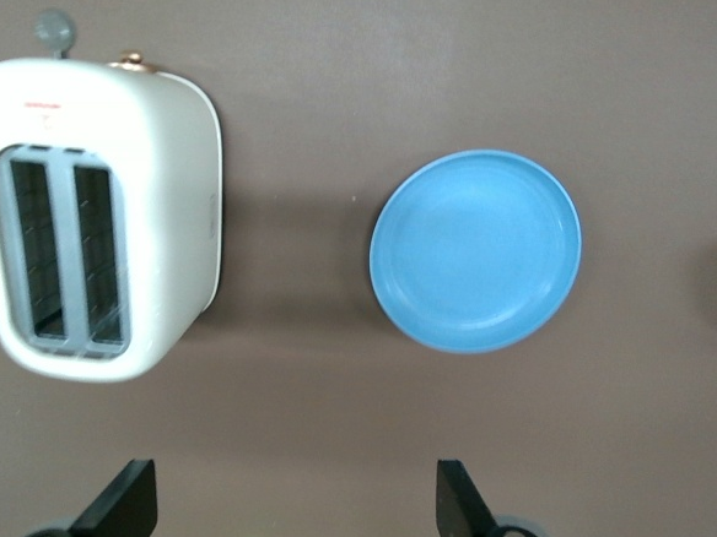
[request] In this picture, the toaster at x=90, y=223 is left of the gripper or right?
[reply] left
[request] How much farther forward along the gripper's pointing direction is the toaster at x=90, y=223 than the fingertips, in m? Number only.
[reply] 0.170
[request] Quick one: in the hand's frame, is the toaster at x=90, y=223 up or down from the tool line, and how far, in m? Number only. Use signs: + is down.
[reply] -0.093
